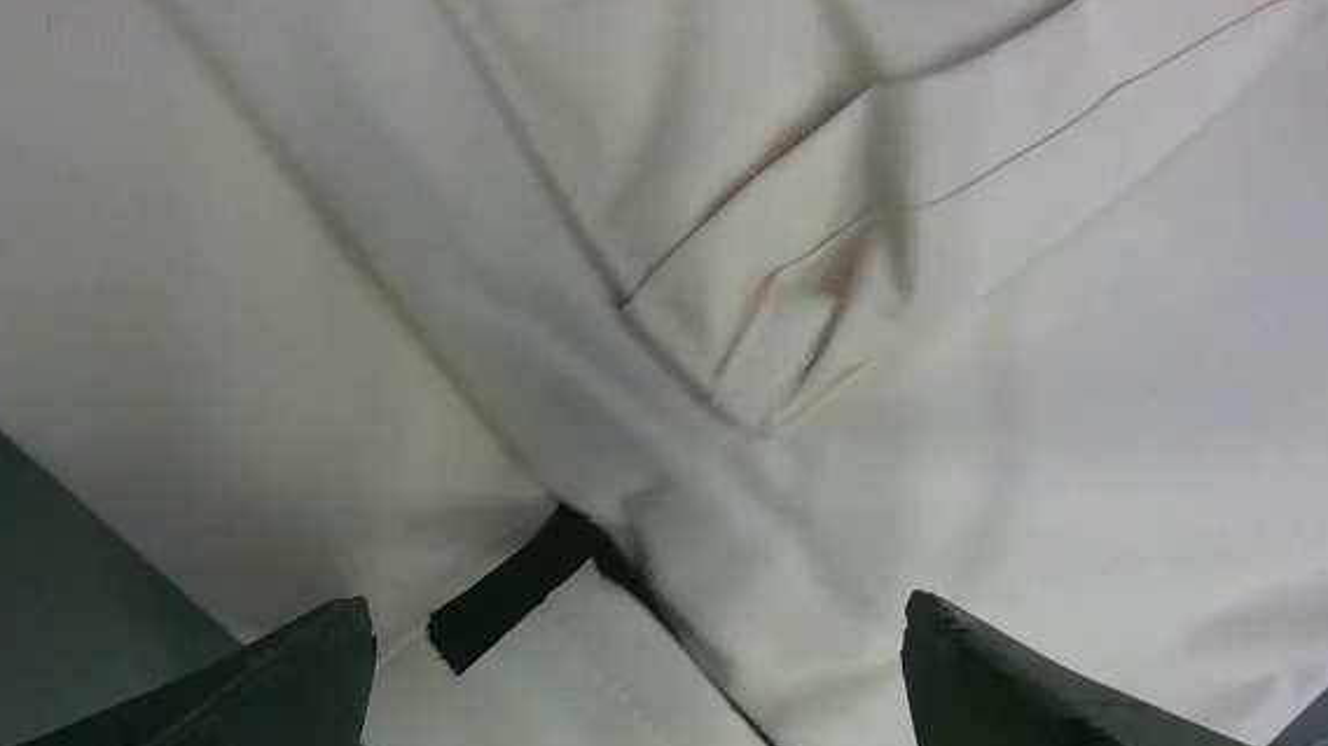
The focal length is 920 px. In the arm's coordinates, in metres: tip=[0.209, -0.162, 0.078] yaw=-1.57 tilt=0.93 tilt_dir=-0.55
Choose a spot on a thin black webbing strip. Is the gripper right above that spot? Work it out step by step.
Thin black webbing strip: at (492, 606)
Spot straight below the gripper: (558, 593)
Gap right in the picture ≈ -0.012 m
Gap up in the picture ≈ -0.002 m
Picture right, in the arm's axes = (cos(yaw), sin(yaw)) = (cos(-1.57), sin(-1.57)) = (0.001, -1.000)
Picture up, in the arm's axes = (-sin(yaw), cos(yaw)) = (1.000, 0.001)
Move = gap right · picture right + gap up · picture up = -0.012 · (0.001, -1.000) + (-0.002) · (1.000, 0.001) = (-0.002, 0.012) m
Goal = tip + move = (0.209, -0.162) + (-0.002, 0.012) = (0.207, -0.150) m
Length of the move = √((-0.002)² + 0.012²) = 0.012 m
Lined up (within 0.02 m)? 0.012 < 0.02, so yes
